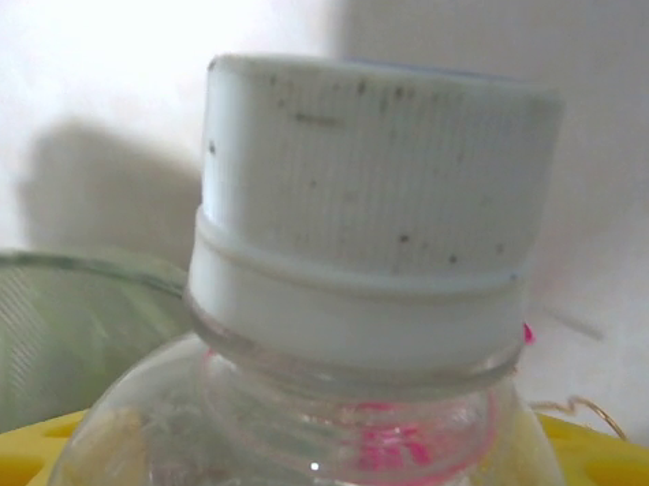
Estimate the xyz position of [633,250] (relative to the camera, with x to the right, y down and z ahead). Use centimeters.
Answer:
(27.2, 0.7, 48.1)

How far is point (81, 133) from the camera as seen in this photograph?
375mm

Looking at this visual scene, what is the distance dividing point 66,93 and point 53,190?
0.08m

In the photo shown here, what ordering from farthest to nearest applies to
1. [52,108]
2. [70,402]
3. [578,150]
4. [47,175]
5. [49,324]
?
[578,150]
[47,175]
[52,108]
[70,402]
[49,324]

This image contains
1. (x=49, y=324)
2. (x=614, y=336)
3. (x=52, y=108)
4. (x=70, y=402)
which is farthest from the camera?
(x=614, y=336)

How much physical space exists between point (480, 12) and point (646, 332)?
370 millimetres

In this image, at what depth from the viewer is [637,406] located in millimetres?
602

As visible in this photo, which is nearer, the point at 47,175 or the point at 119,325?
the point at 119,325

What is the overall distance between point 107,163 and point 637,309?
0.49m

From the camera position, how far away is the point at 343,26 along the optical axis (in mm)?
357

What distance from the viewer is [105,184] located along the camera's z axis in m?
0.40

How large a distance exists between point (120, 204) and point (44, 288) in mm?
135

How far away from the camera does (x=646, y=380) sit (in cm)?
57.9

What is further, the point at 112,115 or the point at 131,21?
the point at 112,115

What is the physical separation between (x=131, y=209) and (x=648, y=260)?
17.65 inches

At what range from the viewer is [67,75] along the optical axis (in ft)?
1.16

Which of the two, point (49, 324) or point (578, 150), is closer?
point (49, 324)

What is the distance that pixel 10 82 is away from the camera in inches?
13.88

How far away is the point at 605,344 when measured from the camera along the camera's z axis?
542 millimetres

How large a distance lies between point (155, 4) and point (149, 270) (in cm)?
17.0

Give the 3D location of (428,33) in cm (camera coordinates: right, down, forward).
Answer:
(6.9, -13.9, 36.4)

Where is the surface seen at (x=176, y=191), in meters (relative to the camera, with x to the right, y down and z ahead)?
(-0.113, -0.039, 0.405)

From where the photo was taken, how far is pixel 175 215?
0.41 meters
